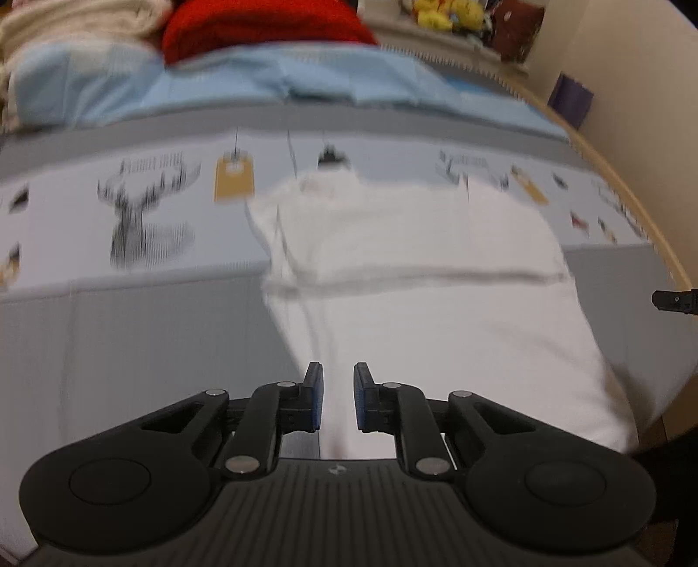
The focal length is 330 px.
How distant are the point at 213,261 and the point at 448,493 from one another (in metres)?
0.379

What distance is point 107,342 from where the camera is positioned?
11.91 inches

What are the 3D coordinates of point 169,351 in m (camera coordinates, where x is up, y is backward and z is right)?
(-0.061, -0.311, -0.176)

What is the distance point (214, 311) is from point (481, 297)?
32.6cm

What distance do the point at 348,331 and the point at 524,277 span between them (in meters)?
0.288

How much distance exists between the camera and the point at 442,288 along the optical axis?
0.392 metres

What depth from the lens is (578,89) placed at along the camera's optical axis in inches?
35.33

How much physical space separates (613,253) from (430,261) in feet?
1.690

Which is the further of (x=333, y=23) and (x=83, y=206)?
(x=333, y=23)

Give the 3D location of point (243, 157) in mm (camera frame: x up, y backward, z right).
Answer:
(231, -506, -157)

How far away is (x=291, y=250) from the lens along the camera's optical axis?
1.325 feet

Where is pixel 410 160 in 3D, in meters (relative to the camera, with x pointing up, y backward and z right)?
(0.251, -0.570, 0.139)

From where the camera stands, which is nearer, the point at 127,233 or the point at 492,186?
the point at 127,233

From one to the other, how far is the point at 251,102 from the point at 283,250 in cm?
46.0

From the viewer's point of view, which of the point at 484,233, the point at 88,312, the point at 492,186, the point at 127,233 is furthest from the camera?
the point at 492,186

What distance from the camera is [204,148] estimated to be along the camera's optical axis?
511 millimetres

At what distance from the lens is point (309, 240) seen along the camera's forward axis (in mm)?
416

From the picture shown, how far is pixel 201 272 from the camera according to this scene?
370mm

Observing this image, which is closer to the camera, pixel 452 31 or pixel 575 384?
pixel 575 384

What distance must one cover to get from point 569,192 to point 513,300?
495 millimetres

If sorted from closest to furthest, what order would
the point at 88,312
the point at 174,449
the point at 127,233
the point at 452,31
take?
1. the point at 174,449
2. the point at 88,312
3. the point at 127,233
4. the point at 452,31

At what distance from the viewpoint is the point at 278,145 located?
539 mm

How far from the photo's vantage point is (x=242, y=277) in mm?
373
